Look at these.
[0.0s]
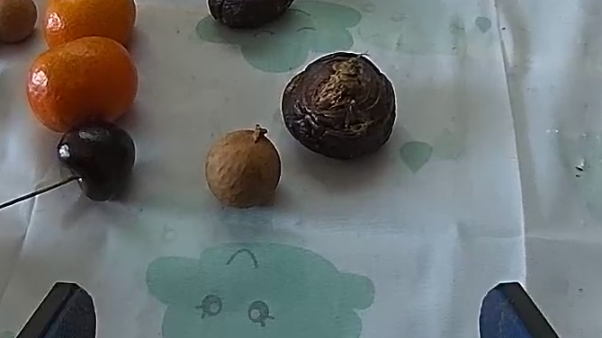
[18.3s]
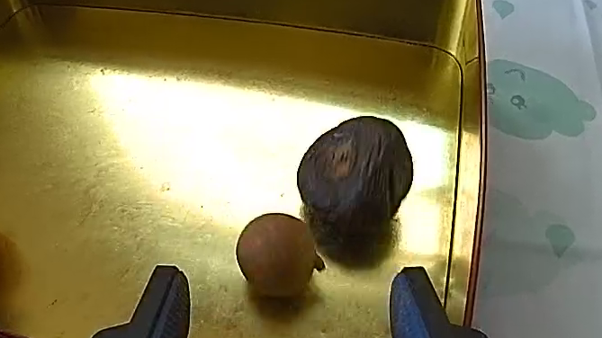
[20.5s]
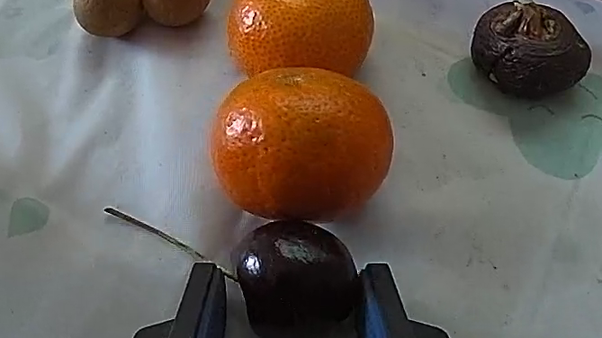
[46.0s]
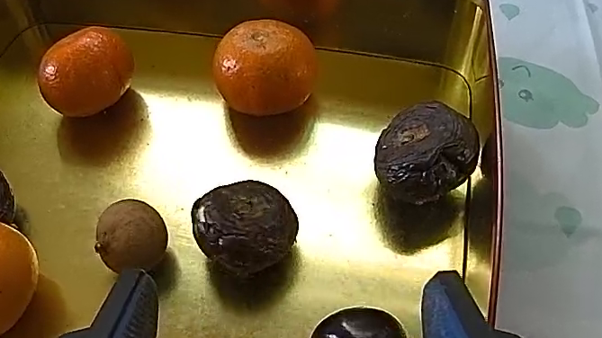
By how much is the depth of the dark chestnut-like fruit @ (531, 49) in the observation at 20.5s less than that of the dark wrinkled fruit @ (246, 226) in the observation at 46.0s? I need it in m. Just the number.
0.025
